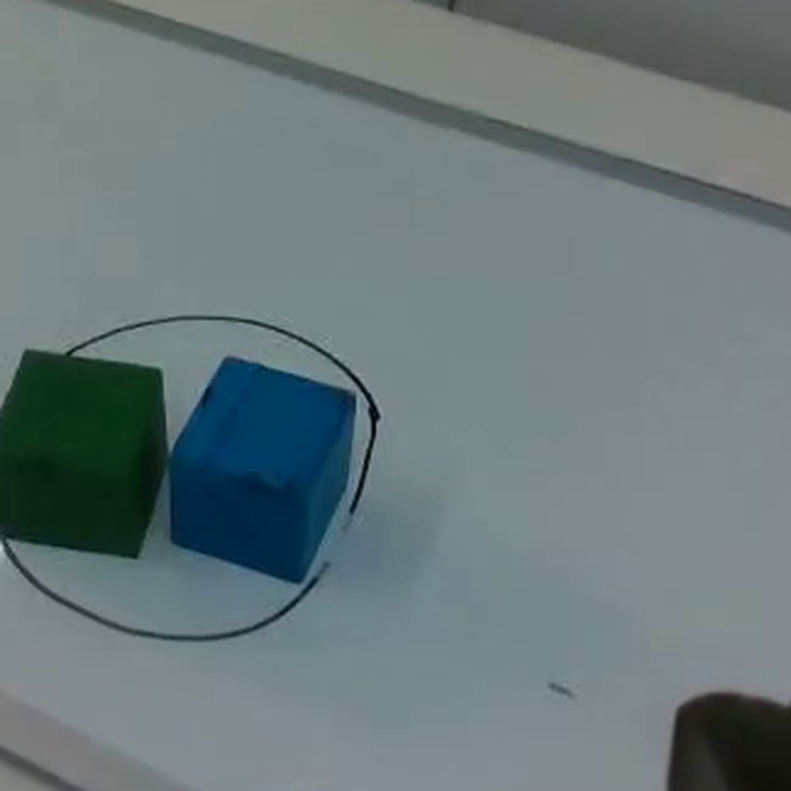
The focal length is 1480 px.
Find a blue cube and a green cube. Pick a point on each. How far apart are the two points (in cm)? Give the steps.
Blue cube: pixel (260, 457), depth ≈ 48.4 cm
Green cube: pixel (76, 438), depth ≈ 49.5 cm
Gap in the image plane ≈ 6.1 cm
Depth gap = 49.5 - 48.4 = 1.1 cm
Total distance = √(gap in the image plane² + depth gap²) = √(6.1² + 1.1²) = 6.2 cm
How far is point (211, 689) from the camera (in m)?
0.485
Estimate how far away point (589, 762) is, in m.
0.465
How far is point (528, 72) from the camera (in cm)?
74.2
